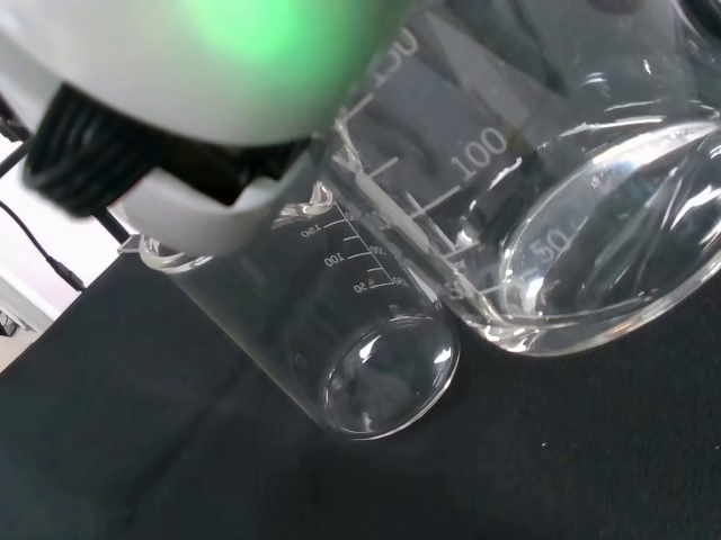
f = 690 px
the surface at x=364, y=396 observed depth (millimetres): 272
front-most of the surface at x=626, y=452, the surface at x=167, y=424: surface at x=626, y=452
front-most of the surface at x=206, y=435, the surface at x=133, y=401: surface at x=206, y=435
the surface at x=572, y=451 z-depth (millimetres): 212
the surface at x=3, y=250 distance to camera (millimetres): 1138
